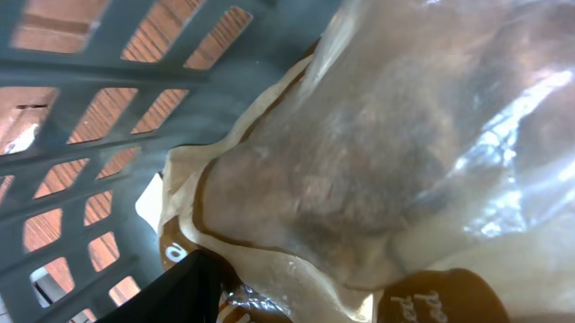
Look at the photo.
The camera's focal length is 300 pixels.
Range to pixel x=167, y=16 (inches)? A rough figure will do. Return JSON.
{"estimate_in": 3}

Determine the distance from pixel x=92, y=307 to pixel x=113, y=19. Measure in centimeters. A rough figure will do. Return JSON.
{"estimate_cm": 13}

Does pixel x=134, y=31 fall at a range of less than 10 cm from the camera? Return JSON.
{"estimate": true}

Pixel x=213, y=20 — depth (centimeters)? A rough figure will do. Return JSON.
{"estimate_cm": 8}

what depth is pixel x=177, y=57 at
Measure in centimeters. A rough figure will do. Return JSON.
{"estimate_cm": 9}

